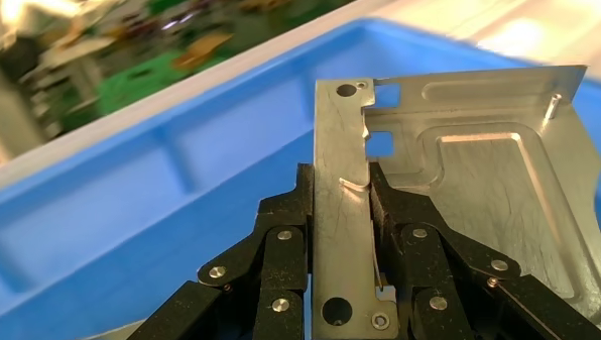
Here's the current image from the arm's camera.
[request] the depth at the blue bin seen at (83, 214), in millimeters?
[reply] 286 millimeters
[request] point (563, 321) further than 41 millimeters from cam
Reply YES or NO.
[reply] YES
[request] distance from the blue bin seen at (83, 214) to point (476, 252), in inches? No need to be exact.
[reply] 10 inches
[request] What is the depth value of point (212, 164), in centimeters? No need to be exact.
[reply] 33 centimeters
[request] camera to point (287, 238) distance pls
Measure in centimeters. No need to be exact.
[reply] 12 centimeters
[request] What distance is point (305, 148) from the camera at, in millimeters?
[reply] 358 millimeters
